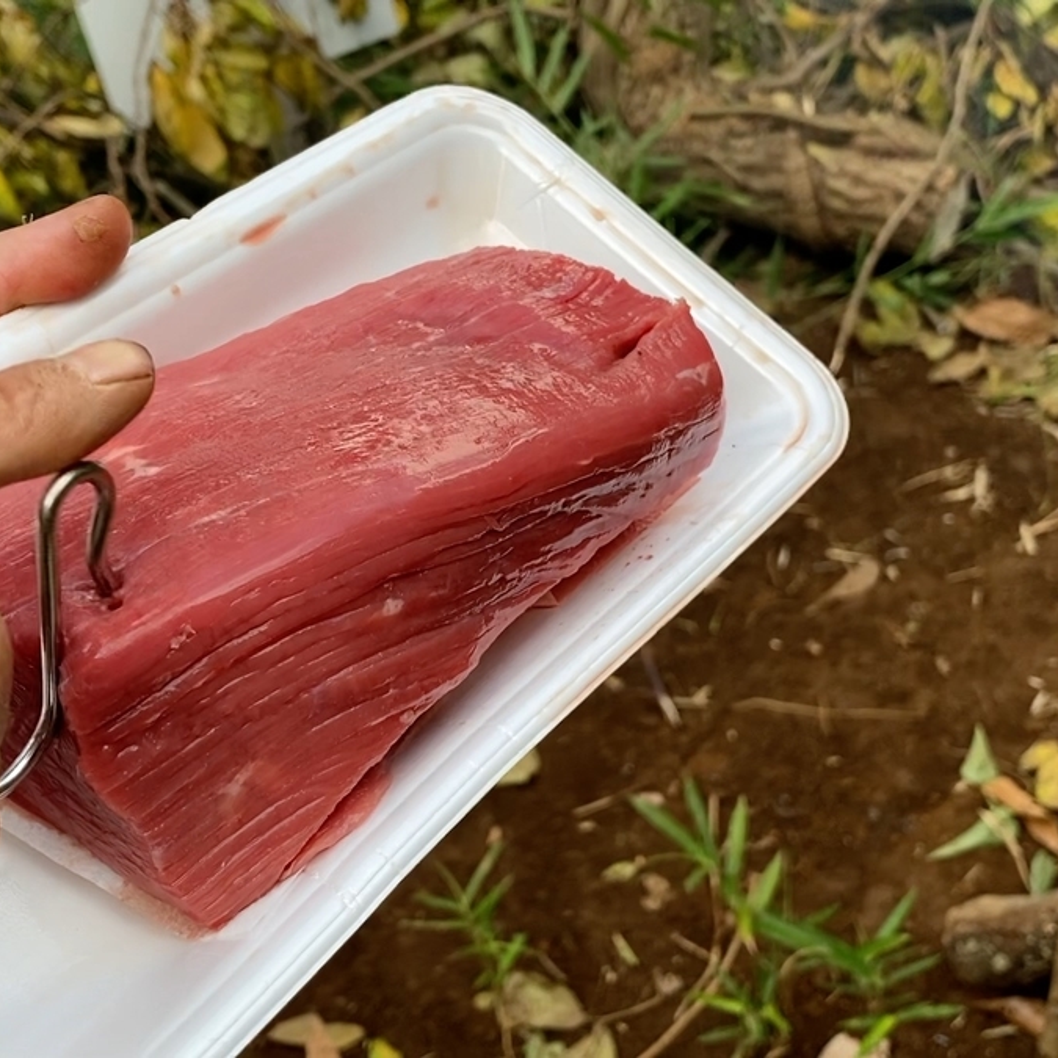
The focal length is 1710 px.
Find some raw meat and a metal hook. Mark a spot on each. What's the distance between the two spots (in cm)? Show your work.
Raw meat: at (328, 549), depth ≈ 25.3 cm
Metal hook: at (52, 602), depth ≈ 23.5 cm
Offset across the image ≈ 3.6 cm
Depth offset = 25.3 - 23.5 = 1.8 cm
Total distance = sqrt(offset across the image^2 + depth offset^2) = sqrt(3.6^2 + 1.8^2) = 4.0 cm
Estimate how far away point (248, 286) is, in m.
0.319
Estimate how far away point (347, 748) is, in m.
0.268
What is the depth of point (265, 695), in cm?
25.6
